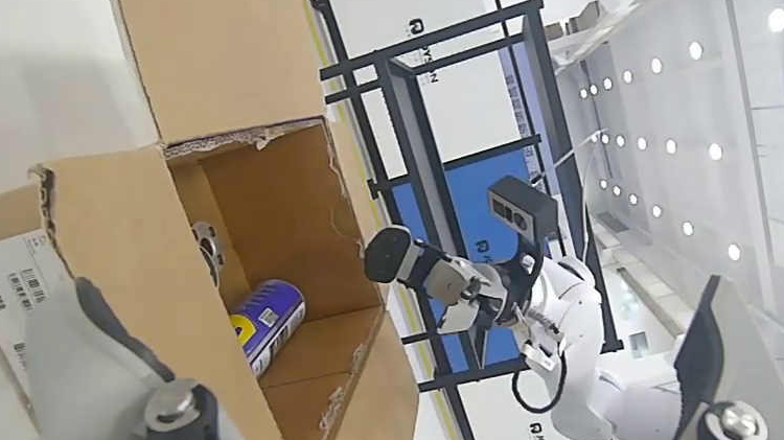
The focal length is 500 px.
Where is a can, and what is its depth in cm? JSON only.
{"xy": [269, 321], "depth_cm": 51.0}
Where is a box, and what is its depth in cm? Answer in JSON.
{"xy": [138, 224], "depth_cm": 22.5}
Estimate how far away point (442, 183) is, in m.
1.426
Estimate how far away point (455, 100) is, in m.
3.164
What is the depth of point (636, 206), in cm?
665.5
